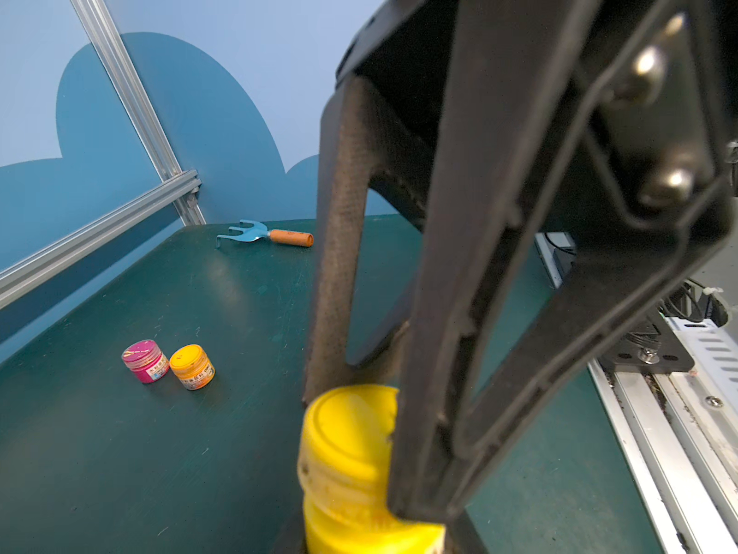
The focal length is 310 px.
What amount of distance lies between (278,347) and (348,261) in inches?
11.46

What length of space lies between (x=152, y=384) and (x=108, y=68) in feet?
1.719

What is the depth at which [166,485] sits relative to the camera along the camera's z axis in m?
0.240

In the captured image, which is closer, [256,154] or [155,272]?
[155,272]

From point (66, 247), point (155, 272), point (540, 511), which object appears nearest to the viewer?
point (540, 511)

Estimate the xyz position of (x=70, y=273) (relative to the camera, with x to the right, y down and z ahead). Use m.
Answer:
(-0.445, -0.004, 0.470)

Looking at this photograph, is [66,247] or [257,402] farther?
[66,247]

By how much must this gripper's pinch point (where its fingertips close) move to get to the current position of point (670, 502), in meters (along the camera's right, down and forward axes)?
(0.201, 0.083, 0.104)

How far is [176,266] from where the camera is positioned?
0.536 m

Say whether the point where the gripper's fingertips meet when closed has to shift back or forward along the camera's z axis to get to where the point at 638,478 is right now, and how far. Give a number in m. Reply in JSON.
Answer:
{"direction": "forward", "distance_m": 0.116}

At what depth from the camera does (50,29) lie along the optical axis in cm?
48.2

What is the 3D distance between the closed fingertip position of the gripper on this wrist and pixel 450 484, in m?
0.040

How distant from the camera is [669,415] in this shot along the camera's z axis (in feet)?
0.800

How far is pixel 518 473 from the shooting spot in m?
0.218

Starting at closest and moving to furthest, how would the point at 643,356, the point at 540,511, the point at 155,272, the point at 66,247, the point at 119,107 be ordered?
the point at 540,511 < the point at 643,356 < the point at 66,247 < the point at 155,272 < the point at 119,107

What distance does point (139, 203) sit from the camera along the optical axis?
557 mm

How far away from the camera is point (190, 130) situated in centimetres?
61.6

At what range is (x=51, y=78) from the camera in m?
0.482

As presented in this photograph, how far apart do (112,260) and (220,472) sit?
46.0cm

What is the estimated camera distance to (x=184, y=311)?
1.405ft

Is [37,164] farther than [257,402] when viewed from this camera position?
Yes

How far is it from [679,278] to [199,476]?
1.015ft

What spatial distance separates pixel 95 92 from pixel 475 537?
0.742 m

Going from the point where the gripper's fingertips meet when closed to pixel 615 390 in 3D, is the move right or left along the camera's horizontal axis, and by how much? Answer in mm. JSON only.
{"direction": "right", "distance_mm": 217}

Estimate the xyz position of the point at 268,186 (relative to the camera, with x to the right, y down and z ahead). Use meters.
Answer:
(-0.202, -0.166, 0.642)

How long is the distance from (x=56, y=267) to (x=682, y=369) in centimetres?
72.8

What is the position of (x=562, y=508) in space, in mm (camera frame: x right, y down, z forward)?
(132, 147, 198)
